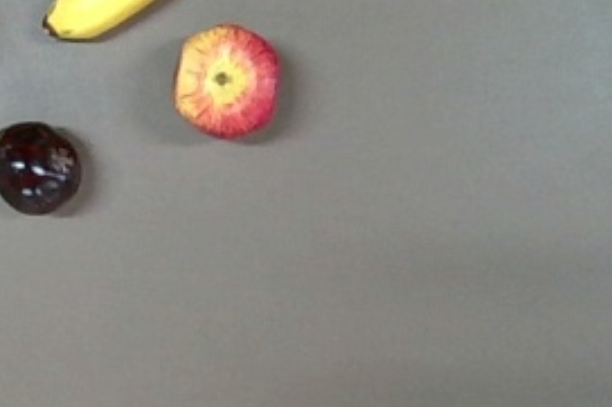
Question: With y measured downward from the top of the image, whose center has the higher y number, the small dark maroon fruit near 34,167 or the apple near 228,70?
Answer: The small dark maroon fruit.

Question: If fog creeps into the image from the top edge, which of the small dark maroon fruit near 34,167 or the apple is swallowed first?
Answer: The apple.

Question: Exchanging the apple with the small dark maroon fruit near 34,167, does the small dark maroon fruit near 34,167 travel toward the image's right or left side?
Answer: Right.

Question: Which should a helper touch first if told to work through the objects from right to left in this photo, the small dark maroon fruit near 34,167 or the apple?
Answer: The apple.

